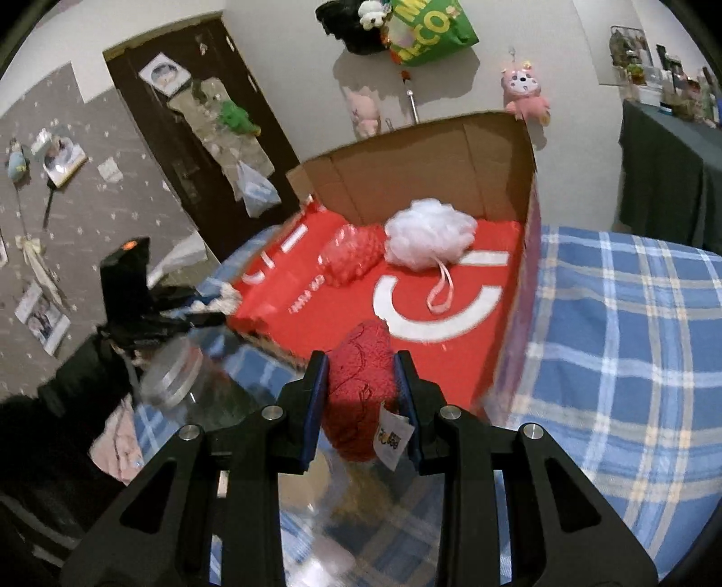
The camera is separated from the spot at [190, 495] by 4.1 cm.
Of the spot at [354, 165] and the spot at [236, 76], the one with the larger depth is the spot at [236, 76].
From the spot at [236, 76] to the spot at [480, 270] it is 185.4 cm.
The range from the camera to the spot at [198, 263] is 124.1 cm.
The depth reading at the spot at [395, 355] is 11.6 cm.
